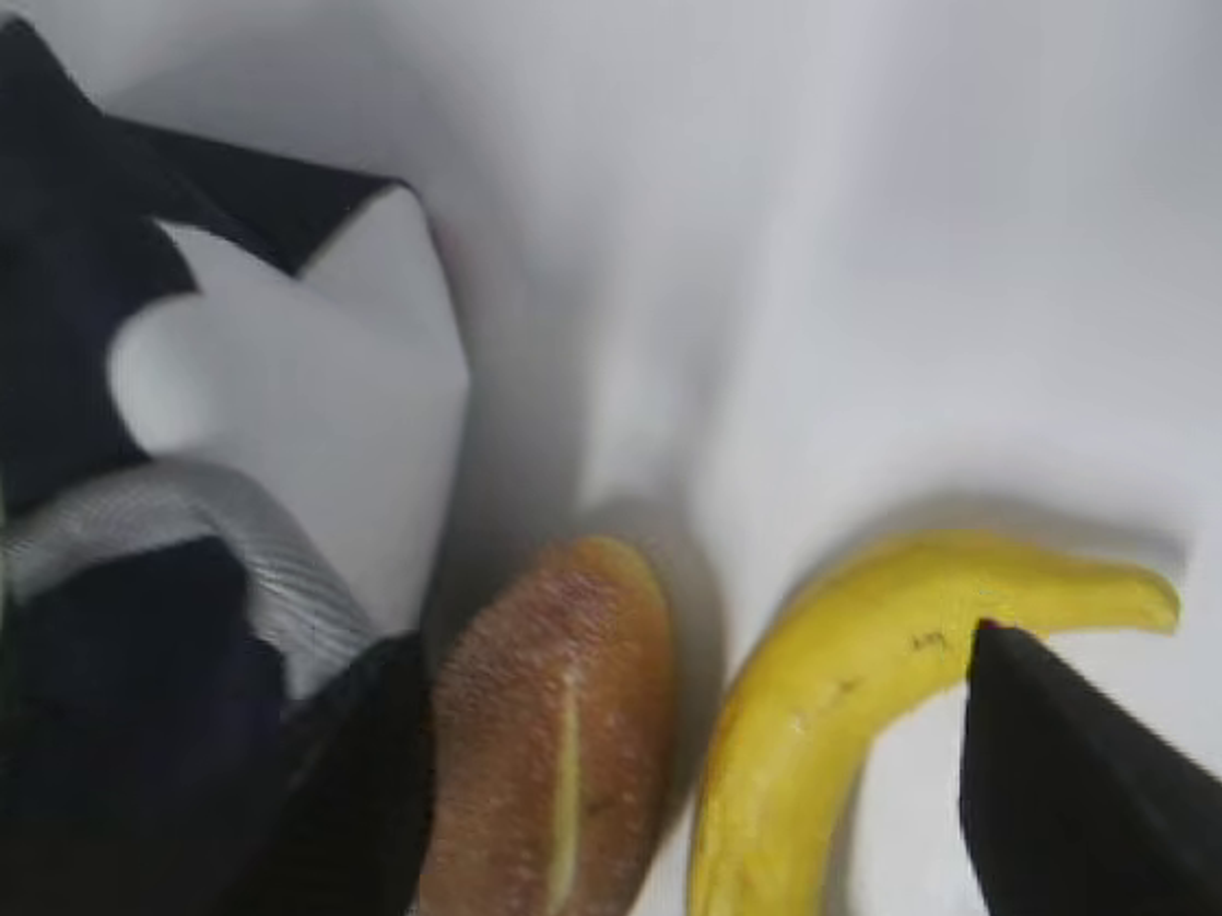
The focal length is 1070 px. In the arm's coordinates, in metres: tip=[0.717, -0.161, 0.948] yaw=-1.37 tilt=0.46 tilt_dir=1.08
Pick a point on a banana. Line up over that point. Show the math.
Banana: pixel (877, 639)
Spot straight below the gripper: (902, 511)
Error right in the picture ≈ 0.001 m
Error up in the picture ≈ -0.023 m
Picture right, in the arm's axes = (cos(yaw), sin(yaw)) = (cos(-1.37), sin(-1.37)) = (0.199, -0.980)
Picture up, in the arm's axes = (-sin(yaw), cos(yaw)) = (0.980, 0.199)
Move = error right × picture right + error up × picture up = 0.001 × (0.199, -0.980) + (-0.023) × (0.980, 0.199) = (-0.022, -0.006) m
Goal = tip + move = (0.717, -0.161) + (-0.022, -0.006) = (0.695, -0.167) m
Length of the move = √((-0.022)² + (-0.006)²) = 0.023 m
Lined up before the move (within 0.02 m)? 0.023 ≥ 0.02, so no
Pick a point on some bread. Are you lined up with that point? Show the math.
Bread: pixel (556, 687)
Spot straight below the gripper: (902, 511)
Error right in the picture ≈ -0.069 m
Error up in the picture ≈ -0.036 m
Picture right, in the arm's axes = (cos(yaw), sin(yaw)) = (cos(-1.37), sin(-1.37)) = (0.199, -0.980)
Picture up, in the arm's axes = (-sin(yaw), cos(yaw)) = (0.980, 0.199)
Move = error right × picture right + error up × picture up = -0.069 × (0.199, -0.980) + (-0.036) × (0.980, 0.199) = (-0.049, 0.060) m
Goal = tip + move = (0.717, -0.161) + (-0.049, 0.060) = (0.668, -0.101) m
Length of the move = √((-0.049)² + 0.060²) = 0.077 m
Lined up (within 0.02 m)? 0.077 ≥ 0.02, so no
